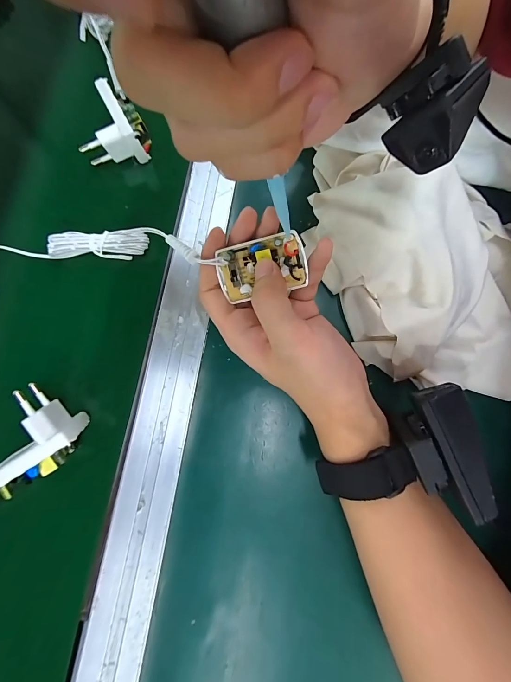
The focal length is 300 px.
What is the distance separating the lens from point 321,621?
0.244 meters

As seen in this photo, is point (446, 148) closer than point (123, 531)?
Yes

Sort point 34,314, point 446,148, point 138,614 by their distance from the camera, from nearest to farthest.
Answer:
point 446,148 < point 138,614 < point 34,314

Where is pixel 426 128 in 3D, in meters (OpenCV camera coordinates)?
(0.077, -0.097, 0.122)

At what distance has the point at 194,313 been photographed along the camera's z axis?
0.252 meters

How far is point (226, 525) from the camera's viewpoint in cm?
24.3

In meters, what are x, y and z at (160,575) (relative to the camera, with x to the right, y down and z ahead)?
(-0.064, 0.156, 0.235)

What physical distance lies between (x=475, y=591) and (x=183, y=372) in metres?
0.229

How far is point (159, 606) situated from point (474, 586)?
201 millimetres

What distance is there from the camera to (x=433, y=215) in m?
0.191

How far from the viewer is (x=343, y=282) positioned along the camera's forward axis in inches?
9.32

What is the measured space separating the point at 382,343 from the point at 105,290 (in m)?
0.253

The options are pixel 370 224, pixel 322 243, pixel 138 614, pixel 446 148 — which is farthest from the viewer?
pixel 138 614

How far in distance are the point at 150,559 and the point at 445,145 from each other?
11.98 inches

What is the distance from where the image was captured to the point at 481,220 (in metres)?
0.243

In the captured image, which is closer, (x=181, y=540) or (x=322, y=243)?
(x=322, y=243)

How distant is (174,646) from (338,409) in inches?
7.62

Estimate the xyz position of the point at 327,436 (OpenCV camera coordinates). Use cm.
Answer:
(4.5, 5.5, 19.6)

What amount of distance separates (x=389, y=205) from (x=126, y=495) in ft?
0.918

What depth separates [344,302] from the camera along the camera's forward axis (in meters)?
0.247

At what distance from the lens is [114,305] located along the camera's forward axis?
0.292m

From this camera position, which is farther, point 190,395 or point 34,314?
point 34,314

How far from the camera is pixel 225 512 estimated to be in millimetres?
244
